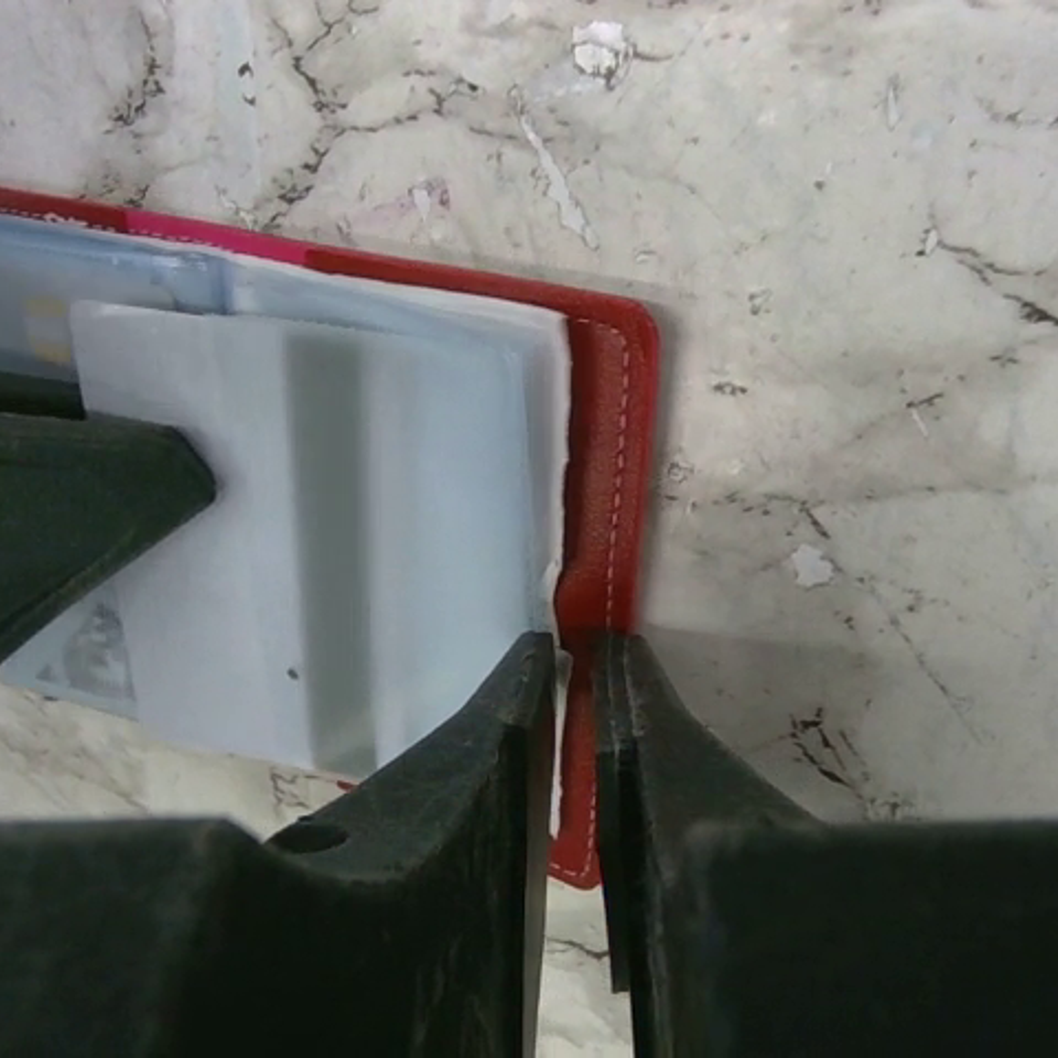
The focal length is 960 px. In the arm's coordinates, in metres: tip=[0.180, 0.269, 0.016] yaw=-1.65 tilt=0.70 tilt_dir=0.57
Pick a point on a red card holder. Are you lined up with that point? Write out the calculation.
Red card holder: at (607, 320)
Going straight down, the gripper lands at: (596, 639)
Offset right in the picture ≈ 0.004 m
Offset up in the picture ≈ 0.051 m
Picture right, in the arm's axes = (cos(yaw), sin(yaw)) = (cos(-1.65), sin(-1.65)) = (-0.079, -0.997)
Picture up, in the arm's axes = (-sin(yaw), cos(yaw)) = (0.997, -0.079)
Move = offset right × picture right + offset up × picture up = 0.004 × (-0.079, -0.997) + 0.051 × (0.997, -0.079) = (0.051, -0.008) m
New position = tip + move = (0.180, 0.269) + (0.051, -0.008) = (0.231, 0.261) m
Length of the move = √(0.051² + (-0.008)²) = 0.052 m
Lined up (within 0.02 m)? 0.052 ≥ 0.02, so no
